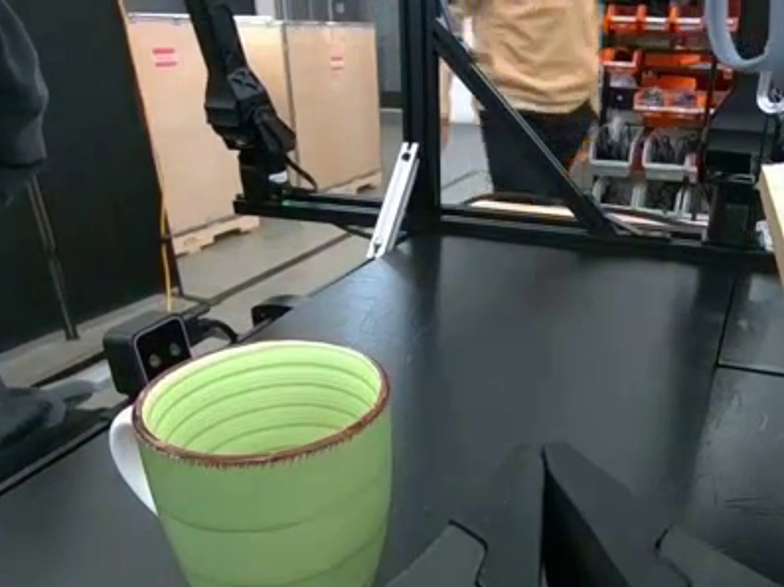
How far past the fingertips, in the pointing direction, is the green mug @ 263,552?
approximately 0.092 m
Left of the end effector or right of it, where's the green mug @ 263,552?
left
